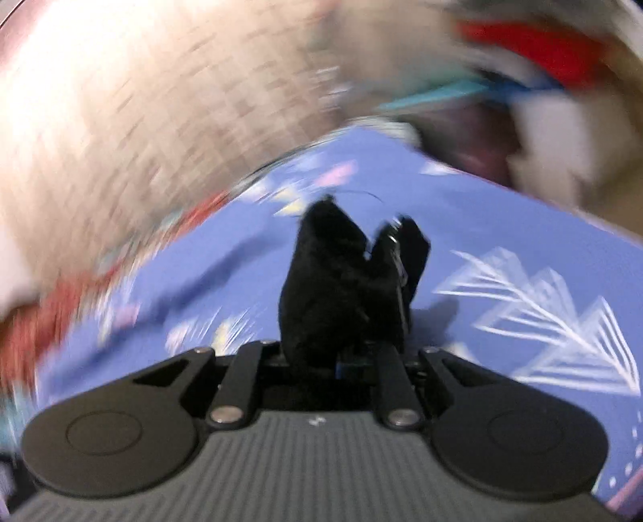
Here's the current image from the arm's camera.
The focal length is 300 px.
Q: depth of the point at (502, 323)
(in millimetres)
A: 226 millimetres or so.
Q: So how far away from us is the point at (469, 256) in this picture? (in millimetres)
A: About 319 millimetres.
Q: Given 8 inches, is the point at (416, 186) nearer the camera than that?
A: No
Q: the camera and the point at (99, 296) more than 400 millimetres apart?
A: Yes
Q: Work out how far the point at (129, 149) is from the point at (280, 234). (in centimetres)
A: Straight line: 114.8 centimetres.
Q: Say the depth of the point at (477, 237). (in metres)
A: That's 0.332 metres.
